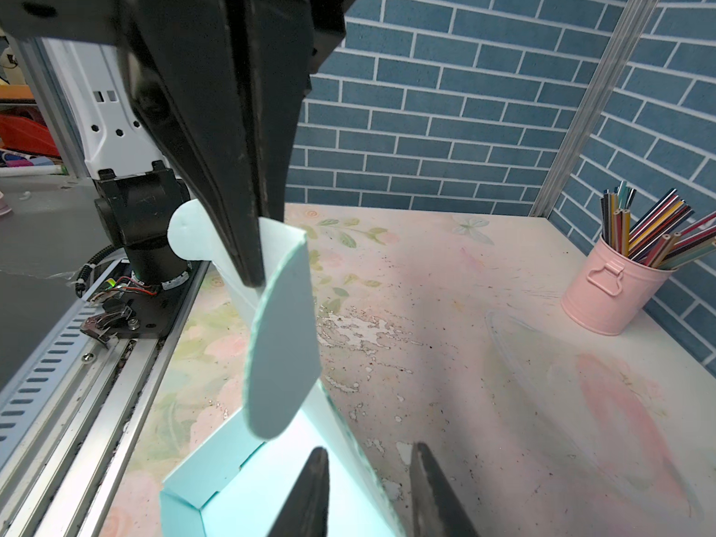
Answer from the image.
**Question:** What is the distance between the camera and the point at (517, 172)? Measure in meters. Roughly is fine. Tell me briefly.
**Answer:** From where the picture was taken, the point at (517, 172) is about 0.75m away.

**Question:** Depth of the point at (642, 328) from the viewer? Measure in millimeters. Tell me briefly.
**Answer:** The camera is separated from the point at (642, 328) by 482mm.

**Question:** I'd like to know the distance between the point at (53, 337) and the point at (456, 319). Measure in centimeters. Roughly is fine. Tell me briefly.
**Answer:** Measured in 3D, the distance from the point at (53, 337) to the point at (456, 319) is 50cm.

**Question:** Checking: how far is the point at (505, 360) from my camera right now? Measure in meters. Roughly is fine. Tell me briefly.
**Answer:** The distance from the camera to the point at (505, 360) is 0.40m.

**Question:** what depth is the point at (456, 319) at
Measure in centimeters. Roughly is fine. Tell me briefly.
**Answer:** From the viewpoint of this photo, the point at (456, 319) is 45cm away.

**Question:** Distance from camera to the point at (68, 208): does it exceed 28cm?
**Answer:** Yes.

